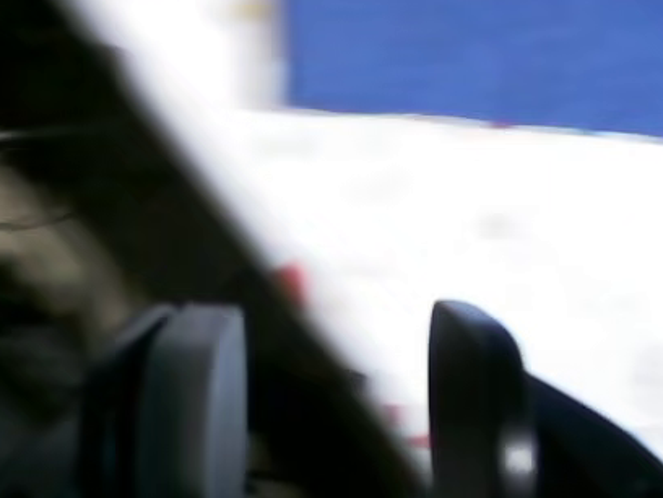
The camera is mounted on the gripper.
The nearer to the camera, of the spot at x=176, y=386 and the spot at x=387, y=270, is the spot at x=176, y=386.
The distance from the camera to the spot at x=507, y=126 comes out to 24.7 cm.
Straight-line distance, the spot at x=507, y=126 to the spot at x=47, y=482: 19.0 cm.
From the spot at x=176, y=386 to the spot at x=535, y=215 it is 18.2 cm.
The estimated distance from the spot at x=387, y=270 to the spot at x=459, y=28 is 6.4 cm.
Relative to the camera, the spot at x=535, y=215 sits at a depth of 25.1 cm.
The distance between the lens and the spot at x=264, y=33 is 21.7 cm.
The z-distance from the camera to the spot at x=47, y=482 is 8.0 cm.
